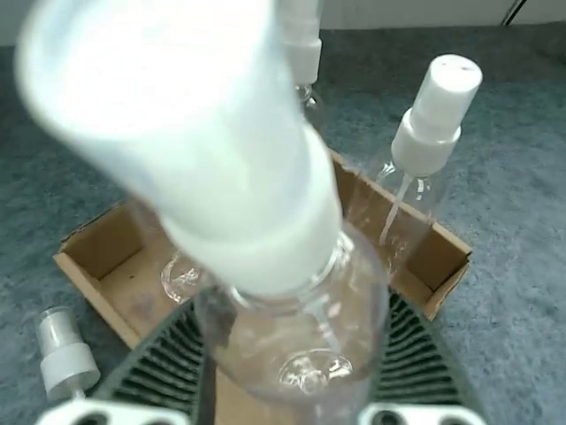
camera range to the spot at (142,393): 80mm.
the spot at (476,328) camera range: 235mm.
the spot at (163,373) distance from lens: 86mm.
the spot at (501,48) depth beyond the spot at (393,146): 245mm.
camera-nearest of the spot at (174,363) and the spot at (113,361): The spot at (174,363).
